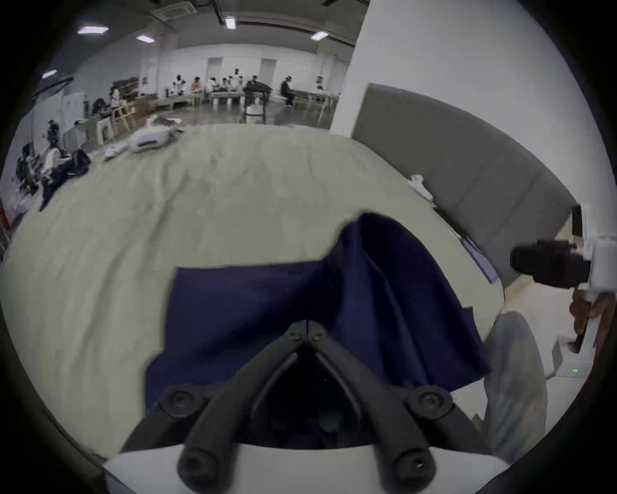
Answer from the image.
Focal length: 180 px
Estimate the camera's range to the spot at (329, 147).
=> I'd estimate 0.673 meters.
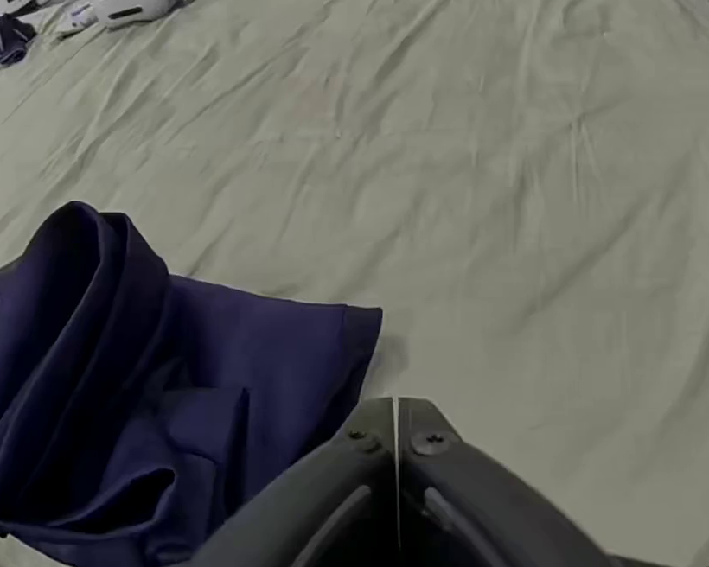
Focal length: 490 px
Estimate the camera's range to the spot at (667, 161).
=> I'd estimate 0.346 meters.
